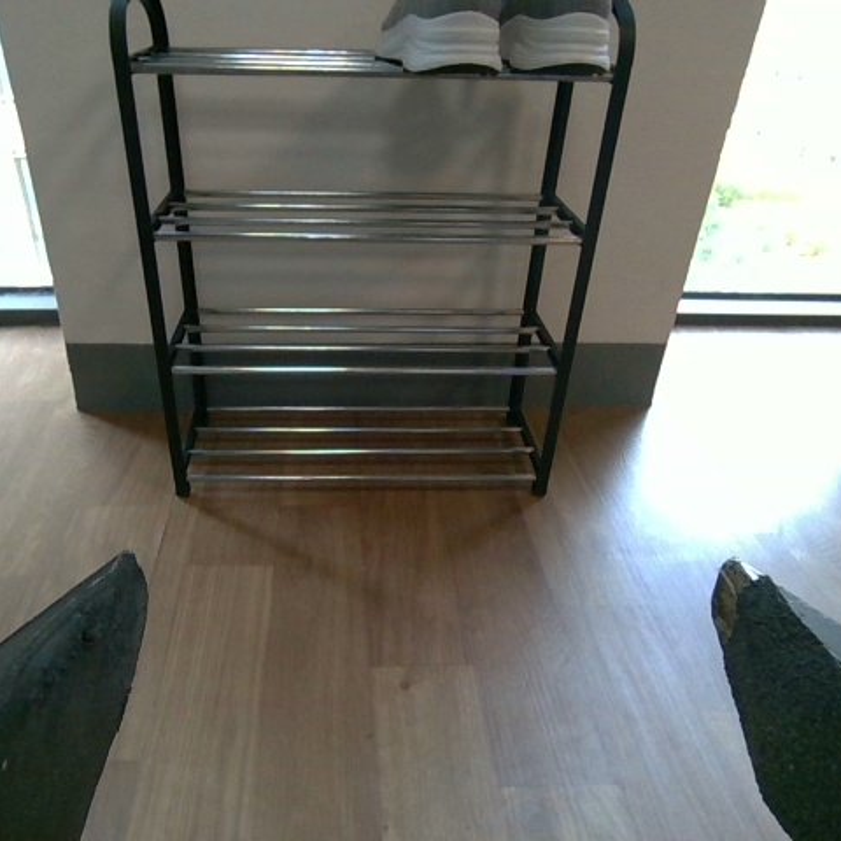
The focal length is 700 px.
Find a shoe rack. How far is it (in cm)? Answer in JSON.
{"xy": [284, 438], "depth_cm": 105.9}
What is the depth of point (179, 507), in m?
0.903
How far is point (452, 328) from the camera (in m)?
1.111
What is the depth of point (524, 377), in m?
1.114
